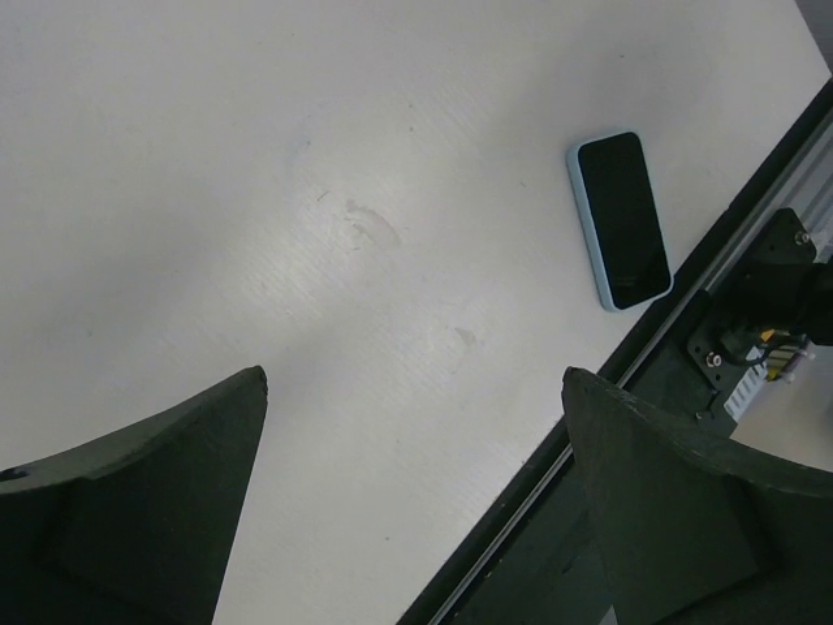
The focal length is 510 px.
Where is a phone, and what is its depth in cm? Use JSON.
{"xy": [608, 168], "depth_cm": 43.1}
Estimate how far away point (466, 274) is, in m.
0.40
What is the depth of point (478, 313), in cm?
40.5
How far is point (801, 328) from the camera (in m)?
0.43
